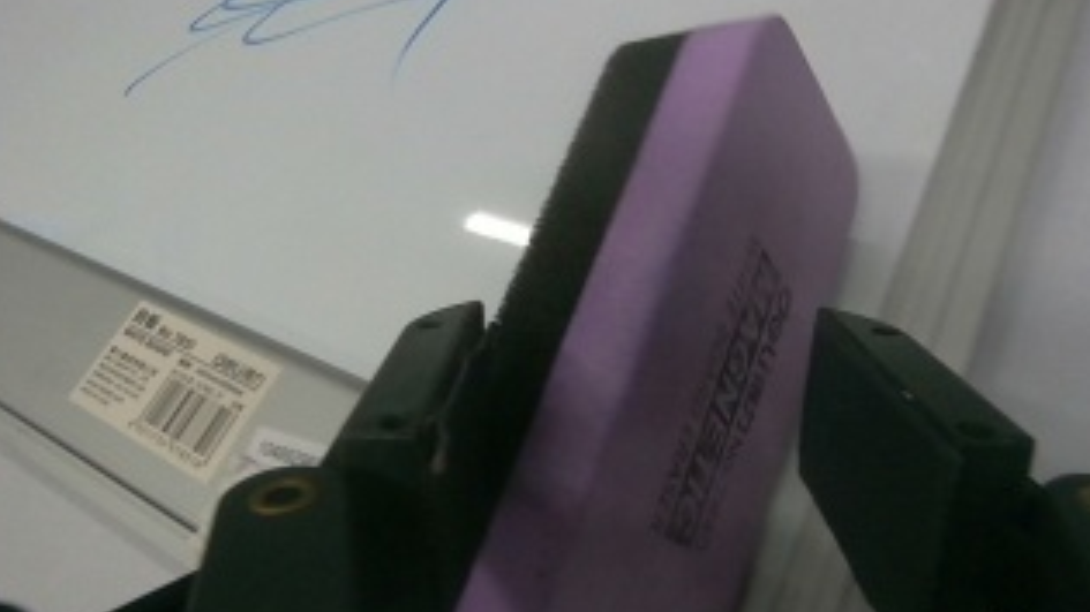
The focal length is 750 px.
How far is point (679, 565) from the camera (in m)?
0.097
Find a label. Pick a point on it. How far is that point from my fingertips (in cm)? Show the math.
Where the fingertips would meet: at (632, 385), depth ≈ 11.2 cm
Label: at (174, 385), depth ≈ 18.4 cm
Forward = object depth - fingertip depth = 18.4 - 11.2 = 7.2 cm
Right of the fingertips ≈ -10.6 cm
Down from the fingertips ≈ 0.5 cm
Distance = √(forward² + right² + down²) = √(7.2² + (-10.6)² + 0.5²) = 12.8 cm
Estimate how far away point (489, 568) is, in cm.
8.1
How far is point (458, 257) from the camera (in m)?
0.188
